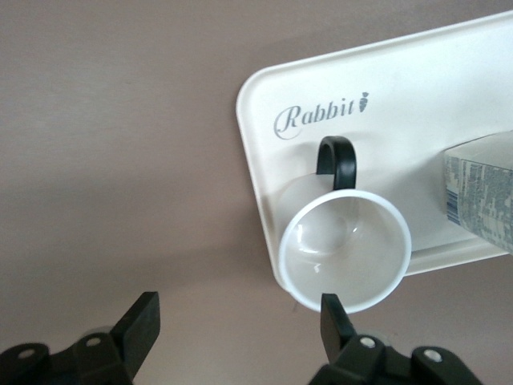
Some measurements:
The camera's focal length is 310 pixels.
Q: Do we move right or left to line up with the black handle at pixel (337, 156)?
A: Right
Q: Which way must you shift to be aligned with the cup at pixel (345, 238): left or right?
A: Right
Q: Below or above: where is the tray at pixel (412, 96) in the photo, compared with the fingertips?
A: Above
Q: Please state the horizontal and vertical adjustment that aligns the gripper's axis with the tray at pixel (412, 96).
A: Right 14.6 cm, up 14.0 cm
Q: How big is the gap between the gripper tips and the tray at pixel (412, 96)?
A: 23.6 cm
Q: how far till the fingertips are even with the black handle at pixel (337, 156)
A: 5.8 cm
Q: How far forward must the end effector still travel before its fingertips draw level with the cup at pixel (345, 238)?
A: 14.3 cm
